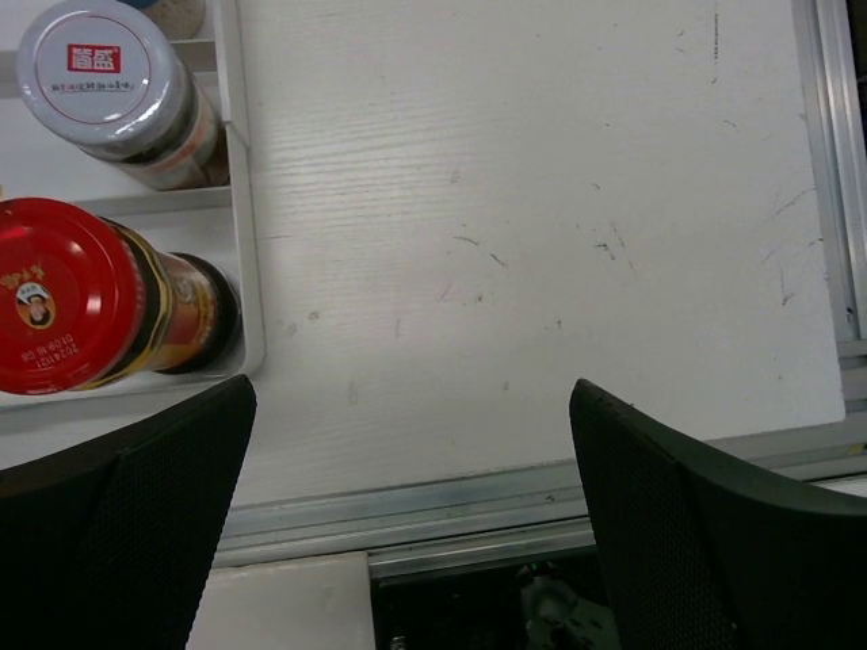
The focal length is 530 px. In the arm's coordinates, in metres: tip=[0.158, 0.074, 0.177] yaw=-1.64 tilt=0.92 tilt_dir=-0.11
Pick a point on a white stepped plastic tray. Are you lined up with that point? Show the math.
White stepped plastic tray: pixel (206, 224)
Where the gripper would land if it went straight down: (409, 369)
Offset right in the image ≈ -0.118 m
Offset up in the image ≈ 0.084 m
Image right, in the arm's axes = (cos(yaw), sin(yaw)) = (cos(-1.64), sin(-1.64)) = (-0.069, -0.998)
Image up, in the arm's axes = (-sin(yaw), cos(yaw)) = (0.998, -0.069)
Move = offset right × image right + offset up × image up = -0.118 × (-0.069, -0.998) + 0.084 × (0.998, -0.069) = (0.092, 0.112) m
Goal = tip + move = (0.158, 0.074) + (0.092, 0.112) = (0.250, 0.186) m
Distance to move = √(0.092² + 0.112²) = 0.145 m
Lined up (within 0.02 m)? 0.145 ≥ 0.02, so no
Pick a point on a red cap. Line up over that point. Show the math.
Red cap: pixel (71, 280)
Where the gripper would land if it went straight down: (409, 369)
Offset right in the image ≈ -0.109 m
Offset up in the image ≈ 0.034 m
Image right, in the arm's axes = (cos(yaw), sin(yaw)) = (cos(-1.64), sin(-1.64)) = (-0.069, -0.998)
Image up, in the arm's axes = (-sin(yaw), cos(yaw)) = (0.998, -0.069)
Move = offset right × image right + offset up × image up = -0.109 × (-0.069, -0.998) + 0.034 × (0.998, -0.069) = (0.041, 0.106) m
Goal = tip + move = (0.158, 0.074) + (0.041, 0.106) = (0.199, 0.180) m
Distance to move = √(0.041² + 0.106²) = 0.114 m
Lined up to begin with (within 0.02 m)? 0.114 ≥ 0.02, so no
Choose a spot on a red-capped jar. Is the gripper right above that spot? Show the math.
Red-capped jar: pixel (100, 308)
Where the gripper would land if it went straight down: (409, 369)
Offset right in the image ≈ -0.099 m
Offset up in the image ≈ 0.025 m
Image right, in the arm's axes = (cos(yaw), sin(yaw)) = (cos(-1.64), sin(-1.64)) = (-0.069, -0.998)
Image up, in the arm's axes = (-sin(yaw), cos(yaw)) = (0.998, -0.069)
Move = offset right × image right + offset up × image up = -0.099 × (-0.069, -0.998) + 0.025 × (0.998, -0.069) = (0.032, 0.097) m
Goal = tip + move = (0.158, 0.074) + (0.032, 0.097) = (0.190, 0.171) m
Distance to move = √(0.032² + 0.097²) = 0.102 m
Lined up (within 0.02 m)? 0.102 ≥ 0.02, so no
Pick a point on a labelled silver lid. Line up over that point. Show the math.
Labelled silver lid: pixel (103, 80)
Where the gripper would land if it went straight down: (409, 369)
Offset right in the image ≈ -0.124 m
Offset up in the image ≈ 0.120 m
Image right, in the arm's axes = (cos(yaw), sin(yaw)) = (cos(-1.64), sin(-1.64)) = (-0.069, -0.998)
Image up, in the arm's axes = (-sin(yaw), cos(yaw)) = (0.998, -0.069)
Move = offset right × image right + offset up × image up = -0.124 × (-0.069, -0.998) + 0.120 × (0.998, -0.069) = (0.128, 0.115) m
Goal = tip + move = (0.158, 0.074) + (0.128, 0.115) = (0.286, 0.189) m
Distance to move = √(0.128² + 0.115²) = 0.172 m
Lined up to begin with (within 0.02 m)? 0.172 ≥ 0.02, so no
